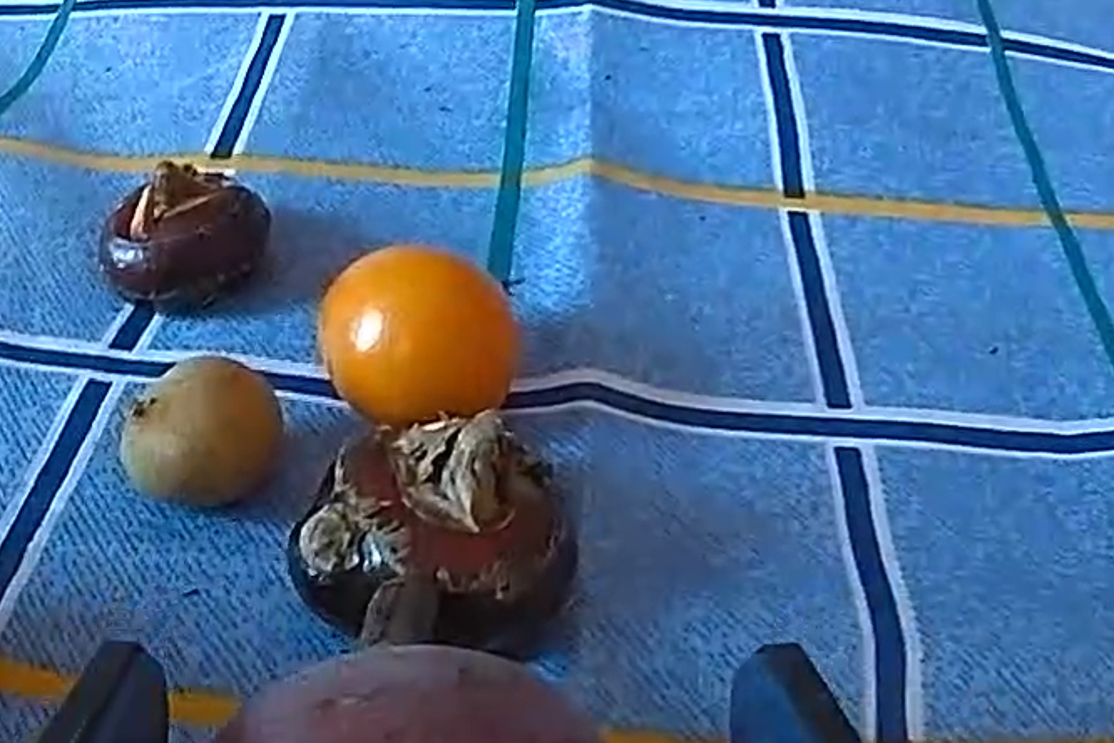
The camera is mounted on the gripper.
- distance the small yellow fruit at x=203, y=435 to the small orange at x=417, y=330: 42 millimetres
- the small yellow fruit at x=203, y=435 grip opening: 27 millimetres
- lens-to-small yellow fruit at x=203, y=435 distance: 170 millimetres
